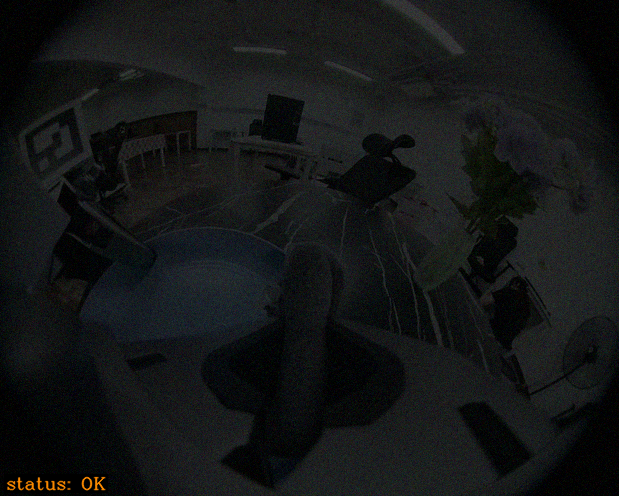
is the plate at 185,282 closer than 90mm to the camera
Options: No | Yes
No
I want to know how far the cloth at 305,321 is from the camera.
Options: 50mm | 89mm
89mm
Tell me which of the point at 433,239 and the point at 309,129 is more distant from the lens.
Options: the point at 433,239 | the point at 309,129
the point at 309,129
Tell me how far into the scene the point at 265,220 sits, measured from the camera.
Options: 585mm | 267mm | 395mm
267mm
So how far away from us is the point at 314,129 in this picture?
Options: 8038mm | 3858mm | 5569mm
3858mm
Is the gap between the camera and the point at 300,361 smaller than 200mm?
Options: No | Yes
Yes
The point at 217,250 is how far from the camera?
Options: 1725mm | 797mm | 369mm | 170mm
170mm
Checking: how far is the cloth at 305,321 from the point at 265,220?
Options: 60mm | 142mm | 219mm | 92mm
219mm
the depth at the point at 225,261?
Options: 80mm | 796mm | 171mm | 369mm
171mm
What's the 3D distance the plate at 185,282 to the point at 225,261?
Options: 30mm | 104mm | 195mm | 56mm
56mm
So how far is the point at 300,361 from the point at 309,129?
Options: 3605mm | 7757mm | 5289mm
5289mm
